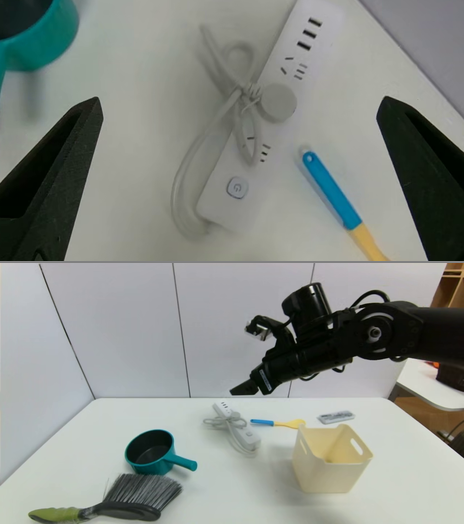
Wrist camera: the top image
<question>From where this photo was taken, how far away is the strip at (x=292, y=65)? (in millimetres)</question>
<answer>About 347 mm</answer>
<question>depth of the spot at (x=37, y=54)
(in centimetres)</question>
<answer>About 30.6 cm</answer>
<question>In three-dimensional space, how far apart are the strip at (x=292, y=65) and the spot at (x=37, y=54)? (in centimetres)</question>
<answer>About 23.5 cm</answer>
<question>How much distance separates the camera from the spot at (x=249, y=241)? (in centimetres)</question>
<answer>About 32.2 cm</answer>
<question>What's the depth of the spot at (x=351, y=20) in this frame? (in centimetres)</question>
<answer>About 39.1 cm</answer>
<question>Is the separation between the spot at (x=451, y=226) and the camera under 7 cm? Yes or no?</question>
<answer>No</answer>
